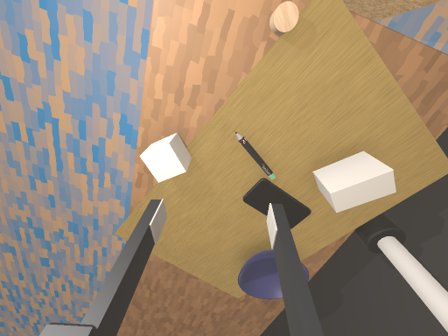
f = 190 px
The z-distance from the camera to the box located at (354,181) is 12.7 inches.
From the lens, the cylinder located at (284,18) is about 10.0 inches away.
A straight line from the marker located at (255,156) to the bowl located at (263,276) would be 15.1 inches long.
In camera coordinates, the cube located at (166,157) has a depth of 12.7 inches.
